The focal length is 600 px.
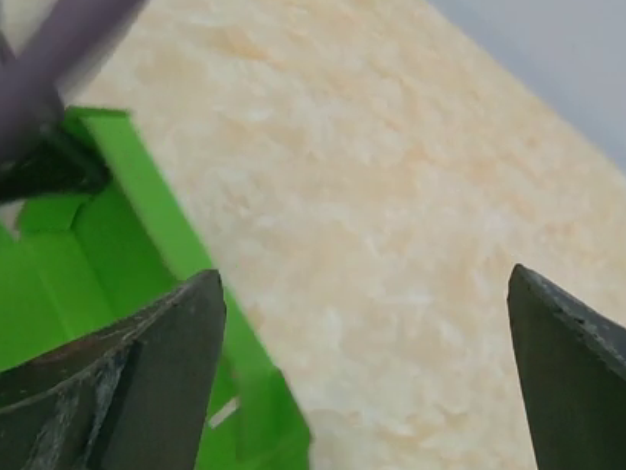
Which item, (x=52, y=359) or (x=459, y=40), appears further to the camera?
(x=459, y=40)

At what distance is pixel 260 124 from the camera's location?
407 millimetres

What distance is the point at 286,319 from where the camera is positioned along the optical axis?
34.4cm

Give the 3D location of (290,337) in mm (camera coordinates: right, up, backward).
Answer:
(-12, -56, -338)

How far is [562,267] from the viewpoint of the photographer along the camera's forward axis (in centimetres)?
49.4

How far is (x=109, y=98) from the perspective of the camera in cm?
35.9

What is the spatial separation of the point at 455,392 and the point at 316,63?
26.5 cm

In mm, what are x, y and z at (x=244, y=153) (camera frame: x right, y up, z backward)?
(-43, 52, -387)

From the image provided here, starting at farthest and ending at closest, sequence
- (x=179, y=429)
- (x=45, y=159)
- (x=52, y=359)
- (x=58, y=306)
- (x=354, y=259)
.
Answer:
(x=354, y=259), (x=58, y=306), (x=45, y=159), (x=179, y=429), (x=52, y=359)

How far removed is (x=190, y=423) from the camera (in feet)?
0.41

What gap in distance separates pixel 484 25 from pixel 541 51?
0.217 feet

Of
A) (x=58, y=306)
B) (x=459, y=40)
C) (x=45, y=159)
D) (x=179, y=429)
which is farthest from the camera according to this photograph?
(x=459, y=40)

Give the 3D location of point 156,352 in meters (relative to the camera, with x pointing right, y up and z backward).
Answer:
(-0.026, -0.019, -0.104)

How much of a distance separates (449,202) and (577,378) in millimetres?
375

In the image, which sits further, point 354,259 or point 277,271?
point 354,259

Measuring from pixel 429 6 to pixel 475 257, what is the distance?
298 millimetres

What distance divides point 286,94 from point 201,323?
0.33 metres

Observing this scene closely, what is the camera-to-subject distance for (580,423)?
95mm

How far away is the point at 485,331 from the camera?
1.356ft

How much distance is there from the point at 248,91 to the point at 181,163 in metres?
0.09

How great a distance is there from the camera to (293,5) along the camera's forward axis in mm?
488

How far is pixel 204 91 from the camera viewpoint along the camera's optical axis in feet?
1.30

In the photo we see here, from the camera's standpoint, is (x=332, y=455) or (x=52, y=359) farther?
(x=332, y=455)
